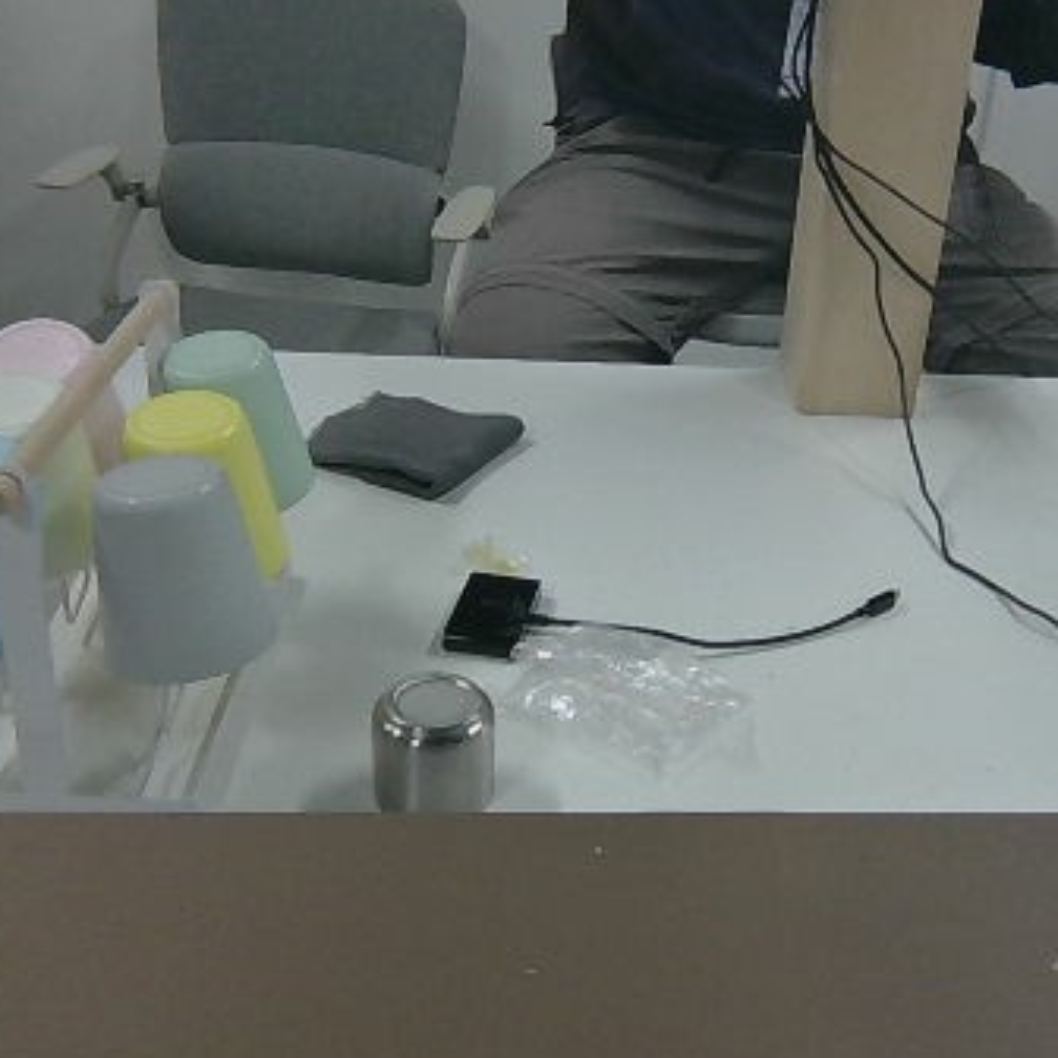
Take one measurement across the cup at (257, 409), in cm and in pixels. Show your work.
True size ≈ 9.2 cm
Opposite edges: (190, 338), (313, 468)
Apparent size = √((313 − 190)² + (468 − 338)²) = 179 px
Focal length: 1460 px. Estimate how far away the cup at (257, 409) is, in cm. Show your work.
Distance from the camera = focal length × true size ÷ apparent size = 1460 × 9.2 ÷ 179 = 75.0 cm
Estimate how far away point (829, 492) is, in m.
1.023
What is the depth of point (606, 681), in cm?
79.5
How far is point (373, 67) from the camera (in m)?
2.044
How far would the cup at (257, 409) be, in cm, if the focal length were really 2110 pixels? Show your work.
Distance from the camera = focal length × true size ÷ apparent size = 2110 × 9.2 ÷ 179 = 108.4 cm
